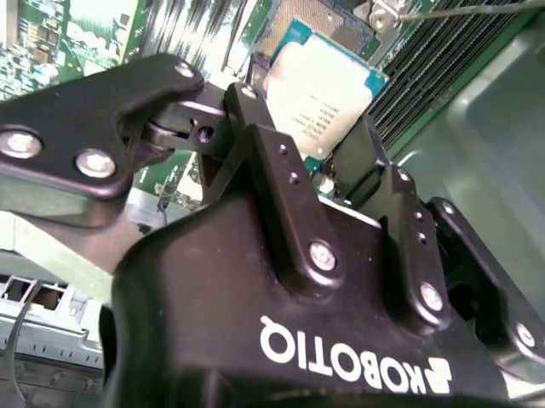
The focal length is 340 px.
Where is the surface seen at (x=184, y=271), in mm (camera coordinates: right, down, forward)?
(-14, 11, 54)

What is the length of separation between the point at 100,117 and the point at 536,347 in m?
0.110

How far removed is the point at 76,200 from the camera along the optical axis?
0.182 ft

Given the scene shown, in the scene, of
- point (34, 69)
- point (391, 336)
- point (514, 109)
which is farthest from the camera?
point (34, 69)

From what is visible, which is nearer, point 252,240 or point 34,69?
point 252,240

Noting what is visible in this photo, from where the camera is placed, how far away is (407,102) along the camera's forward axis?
0.649 feet

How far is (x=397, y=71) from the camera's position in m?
0.186

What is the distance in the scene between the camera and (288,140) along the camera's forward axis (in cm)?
8.6

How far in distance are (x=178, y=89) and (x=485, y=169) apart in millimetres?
150

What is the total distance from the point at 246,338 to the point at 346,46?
0.553 ft

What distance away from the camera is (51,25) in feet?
0.568

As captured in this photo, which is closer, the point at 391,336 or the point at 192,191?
the point at 391,336

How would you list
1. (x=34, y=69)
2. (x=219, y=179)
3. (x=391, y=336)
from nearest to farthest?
(x=391, y=336) → (x=219, y=179) → (x=34, y=69)

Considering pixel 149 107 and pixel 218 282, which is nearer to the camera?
pixel 218 282

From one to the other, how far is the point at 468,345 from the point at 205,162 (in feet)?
0.274

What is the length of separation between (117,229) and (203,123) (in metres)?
0.045

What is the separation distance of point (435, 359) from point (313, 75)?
100 millimetres

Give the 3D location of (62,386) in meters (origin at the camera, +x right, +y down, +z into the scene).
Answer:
(-0.165, 0.144, 0.263)

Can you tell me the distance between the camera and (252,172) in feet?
0.260

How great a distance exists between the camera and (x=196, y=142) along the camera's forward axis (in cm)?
10.1

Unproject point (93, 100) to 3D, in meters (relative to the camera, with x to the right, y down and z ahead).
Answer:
(-0.037, -0.021, 0.070)

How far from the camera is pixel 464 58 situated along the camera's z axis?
0.589 ft

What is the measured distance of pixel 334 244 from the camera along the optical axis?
6.6 cm
